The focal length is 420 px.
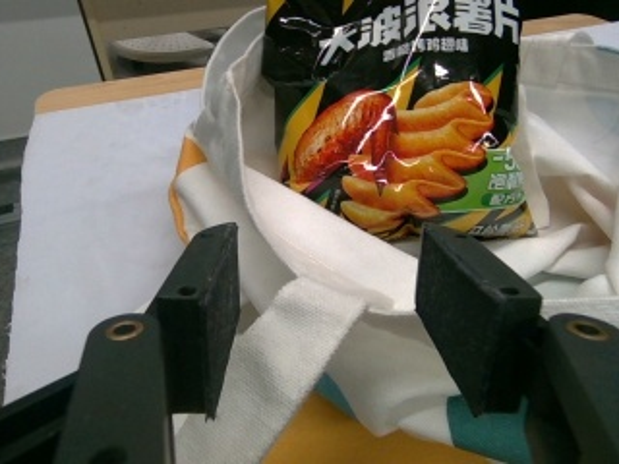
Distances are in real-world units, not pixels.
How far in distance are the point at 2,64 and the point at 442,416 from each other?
1.46 metres

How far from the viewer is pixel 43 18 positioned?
3.703 feet

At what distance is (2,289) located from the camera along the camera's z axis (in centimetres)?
96.6

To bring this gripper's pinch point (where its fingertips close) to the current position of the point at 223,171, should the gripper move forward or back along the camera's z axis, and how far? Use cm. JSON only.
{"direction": "forward", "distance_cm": 7.6}

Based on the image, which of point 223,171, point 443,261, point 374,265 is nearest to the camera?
point 443,261

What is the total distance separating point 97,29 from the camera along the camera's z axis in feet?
4.01

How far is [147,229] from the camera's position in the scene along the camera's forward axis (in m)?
0.26

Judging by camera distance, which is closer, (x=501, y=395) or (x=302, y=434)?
(x=501, y=395)

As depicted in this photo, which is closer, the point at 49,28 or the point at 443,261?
the point at 443,261

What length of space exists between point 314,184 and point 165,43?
1.87 meters

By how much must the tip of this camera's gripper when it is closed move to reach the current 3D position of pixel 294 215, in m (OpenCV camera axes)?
(-0.010, -0.014, 0.061)

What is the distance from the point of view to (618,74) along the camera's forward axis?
0.886ft

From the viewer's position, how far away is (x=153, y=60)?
175.5 centimetres

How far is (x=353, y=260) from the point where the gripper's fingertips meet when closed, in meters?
0.05

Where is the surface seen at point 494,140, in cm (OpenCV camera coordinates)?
(8.9, -4.4, 20.7)

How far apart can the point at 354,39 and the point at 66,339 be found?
0.21m

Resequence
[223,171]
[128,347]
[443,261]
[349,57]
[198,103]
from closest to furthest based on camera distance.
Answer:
[128,347] < [443,261] < [223,171] < [349,57] < [198,103]

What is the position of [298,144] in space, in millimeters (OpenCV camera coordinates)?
(-6, -44, 211)

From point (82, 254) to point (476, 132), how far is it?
0.746 feet

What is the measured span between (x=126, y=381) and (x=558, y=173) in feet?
0.94

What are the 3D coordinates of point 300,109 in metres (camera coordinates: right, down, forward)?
(-0.005, -0.063, 0.216)

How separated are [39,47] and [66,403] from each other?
144.3cm

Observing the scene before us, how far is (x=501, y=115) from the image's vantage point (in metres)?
0.21

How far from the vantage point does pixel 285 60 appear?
22.9 centimetres

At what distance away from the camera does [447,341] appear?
0.09 metres

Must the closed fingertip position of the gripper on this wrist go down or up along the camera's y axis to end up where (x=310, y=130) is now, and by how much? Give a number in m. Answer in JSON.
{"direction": "up", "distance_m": 0.058}

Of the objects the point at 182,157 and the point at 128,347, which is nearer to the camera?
the point at 128,347
